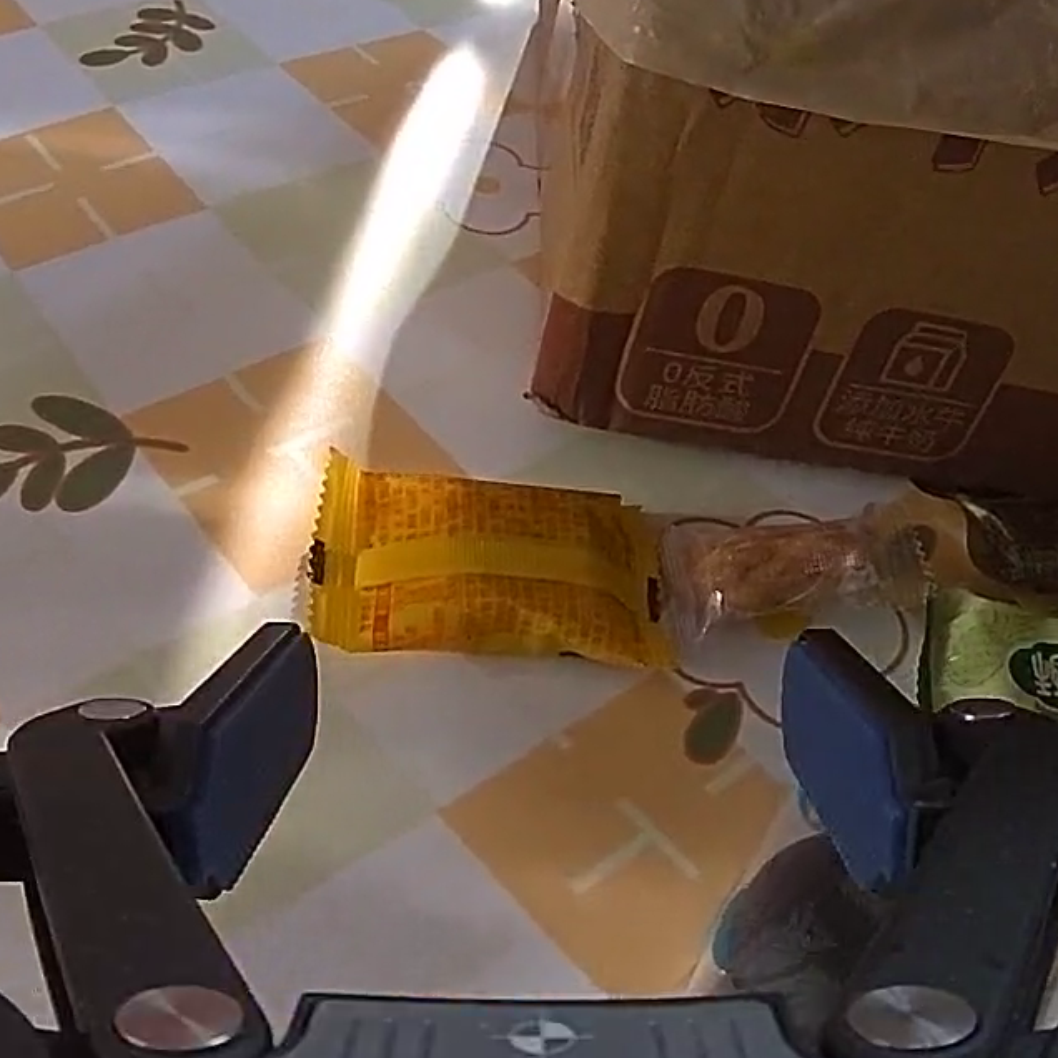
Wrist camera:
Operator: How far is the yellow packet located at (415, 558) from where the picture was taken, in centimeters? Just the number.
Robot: 23.0
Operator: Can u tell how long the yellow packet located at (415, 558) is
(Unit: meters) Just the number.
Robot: 0.068
